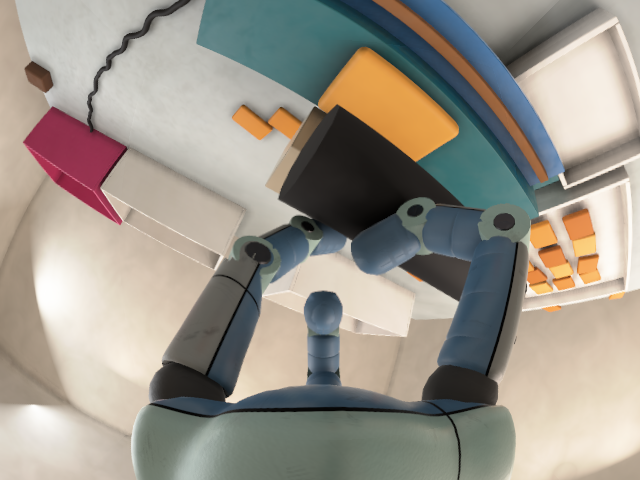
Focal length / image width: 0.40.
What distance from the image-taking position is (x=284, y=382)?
2123 mm

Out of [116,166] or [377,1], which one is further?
[116,166]

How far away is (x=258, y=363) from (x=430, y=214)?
7.730ft

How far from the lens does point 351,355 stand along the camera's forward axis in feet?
8.249

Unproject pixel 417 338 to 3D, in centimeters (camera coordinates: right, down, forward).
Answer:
(112.7, 113.9, 265.4)

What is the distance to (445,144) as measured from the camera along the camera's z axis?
27.3 centimetres

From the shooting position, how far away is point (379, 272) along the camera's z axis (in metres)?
0.094

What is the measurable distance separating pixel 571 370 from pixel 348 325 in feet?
5.862

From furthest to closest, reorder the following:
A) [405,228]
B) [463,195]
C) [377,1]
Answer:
[463,195] > [377,1] > [405,228]

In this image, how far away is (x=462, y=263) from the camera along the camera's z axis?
0.117m

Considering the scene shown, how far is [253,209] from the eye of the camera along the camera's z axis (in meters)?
0.912

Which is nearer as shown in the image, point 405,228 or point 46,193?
point 405,228

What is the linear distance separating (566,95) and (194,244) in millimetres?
1374

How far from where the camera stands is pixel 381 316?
105.0cm

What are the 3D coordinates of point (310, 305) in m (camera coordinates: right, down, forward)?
(-0.004, 0.029, 0.110)

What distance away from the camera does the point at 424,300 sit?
48.69 inches

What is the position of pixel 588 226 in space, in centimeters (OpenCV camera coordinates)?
(63.4, -3.2, 36.1)

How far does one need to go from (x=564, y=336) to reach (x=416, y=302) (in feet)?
4.659

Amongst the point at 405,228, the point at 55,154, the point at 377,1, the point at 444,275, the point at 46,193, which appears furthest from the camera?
the point at 46,193

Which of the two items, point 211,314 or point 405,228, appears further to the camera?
point 405,228

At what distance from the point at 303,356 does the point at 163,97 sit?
233.4cm

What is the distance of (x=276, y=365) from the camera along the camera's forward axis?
2.138 meters

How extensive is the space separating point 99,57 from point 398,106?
775 mm
